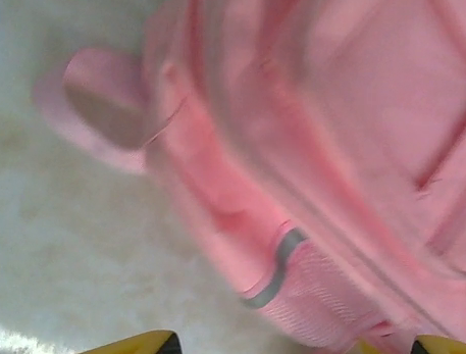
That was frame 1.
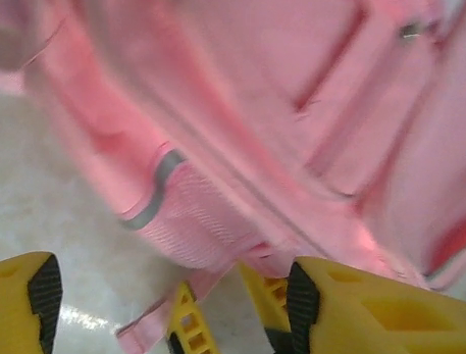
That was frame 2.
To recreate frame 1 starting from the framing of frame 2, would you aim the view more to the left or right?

left

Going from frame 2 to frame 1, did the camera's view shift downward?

no

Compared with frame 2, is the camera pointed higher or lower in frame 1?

higher

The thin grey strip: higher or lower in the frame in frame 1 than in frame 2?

lower

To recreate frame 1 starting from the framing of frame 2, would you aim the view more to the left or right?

left

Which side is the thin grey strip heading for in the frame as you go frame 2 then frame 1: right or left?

right

